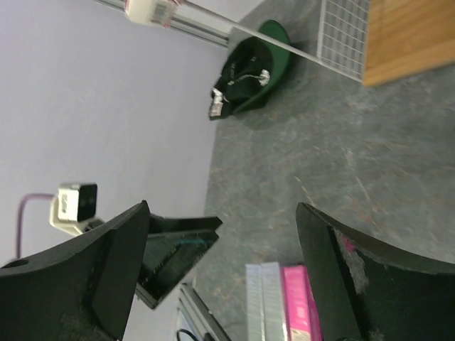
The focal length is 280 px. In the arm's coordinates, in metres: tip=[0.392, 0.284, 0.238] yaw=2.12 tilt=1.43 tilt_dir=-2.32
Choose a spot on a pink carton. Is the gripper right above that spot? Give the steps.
Pink carton: pixel (302, 312)
Spot straight below the gripper: (446, 237)
Offset right in the image ≈ -0.165 m
Offset up in the image ≈ -0.068 m
Image right, in the arm's axes = (cos(yaw), sin(yaw)) = (cos(2.12), sin(2.12)) = (-0.522, 0.853)
Image up, in the arm's axes = (-sin(yaw), cos(yaw)) = (-0.853, -0.522)
Move = offset right × image right + offset up × image up = -0.165 × (-0.522, 0.853) + (-0.068) × (-0.853, -0.522) = (0.144, -0.105) m
New position = tip + move = (0.392, 0.284) + (0.144, -0.105) = (0.536, 0.179) m
Length of the move = √(0.144² + (-0.105)²) = 0.178 m
Lined up (within 0.02 m)? 0.178 ≥ 0.02, so no
